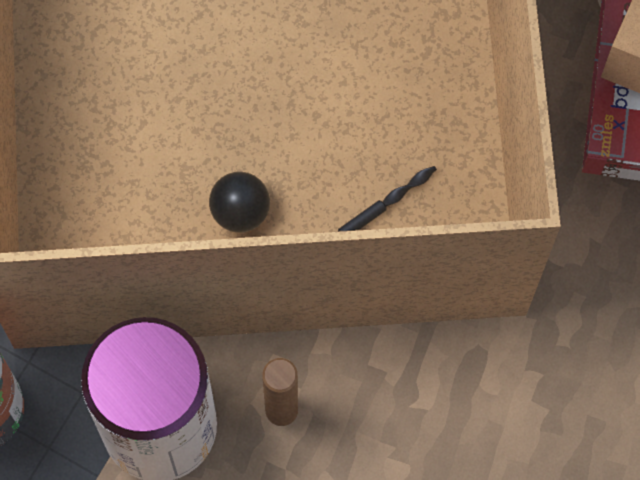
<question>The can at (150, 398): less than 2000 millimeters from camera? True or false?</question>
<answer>true</answer>
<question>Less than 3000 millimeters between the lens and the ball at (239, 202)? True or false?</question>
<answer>true</answer>
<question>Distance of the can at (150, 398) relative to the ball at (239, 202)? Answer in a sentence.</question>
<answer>The distance separating the ball at (239, 202) and the can at (150, 398) is roughly 165 millimeters.</answer>
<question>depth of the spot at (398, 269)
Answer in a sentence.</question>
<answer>The spot at (398, 269) has a depth from the camera of 1095 millimeters.</answer>
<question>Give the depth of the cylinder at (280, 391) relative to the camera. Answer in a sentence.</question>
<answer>Seen from the camera, the cylinder at (280, 391) lies at a depth of 1101 millimeters.</answer>
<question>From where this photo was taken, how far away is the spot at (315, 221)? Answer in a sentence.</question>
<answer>As far as I can tell, the spot at (315, 221) is 1218 millimeters from the camera.</answer>
